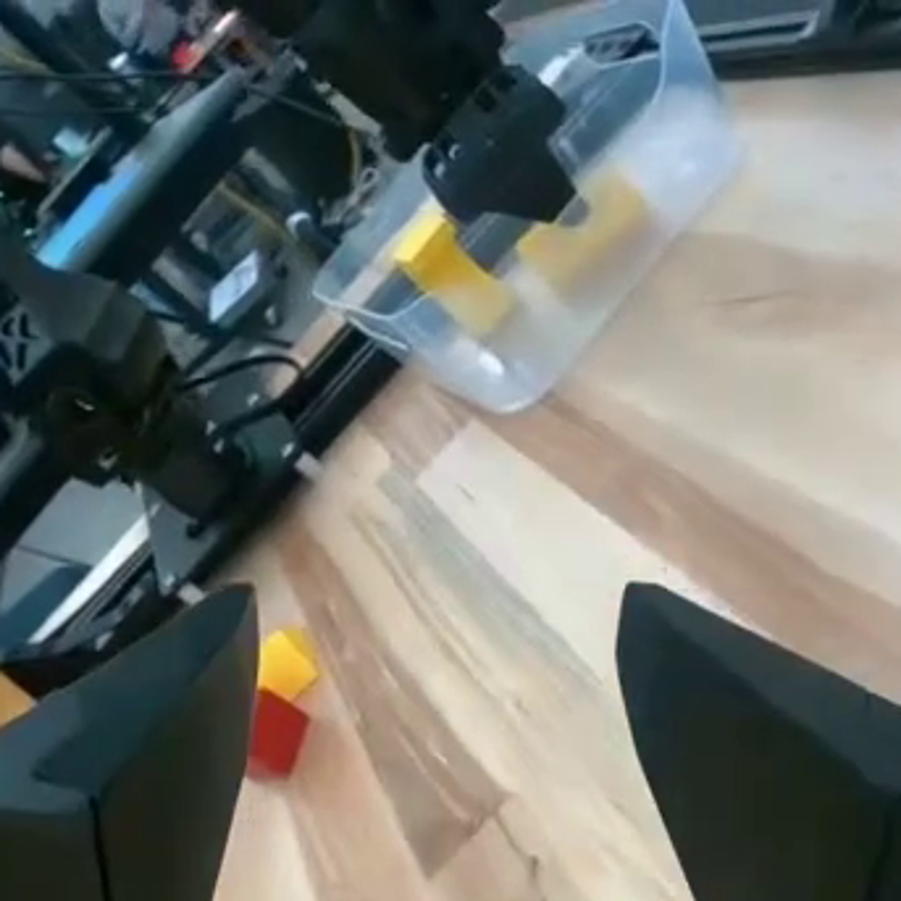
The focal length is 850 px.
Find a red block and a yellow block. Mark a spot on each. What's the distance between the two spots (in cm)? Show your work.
Red block: pixel (279, 718), depth ≈ 37.4 cm
Yellow block: pixel (558, 248), depth ≈ 39.2 cm
Gap across the image ≈ 24.7 cm
Depth gap = 39.2 − 37.4 = 1.8 cm
Distance = √(gap across the image² + depth gap²) = √(24.7² + 1.8²) = 24.8 cm
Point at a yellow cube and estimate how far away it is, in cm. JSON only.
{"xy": [285, 658], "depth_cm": 40.3}
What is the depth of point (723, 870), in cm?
8.1
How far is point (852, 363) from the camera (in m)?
0.286
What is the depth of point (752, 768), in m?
0.075
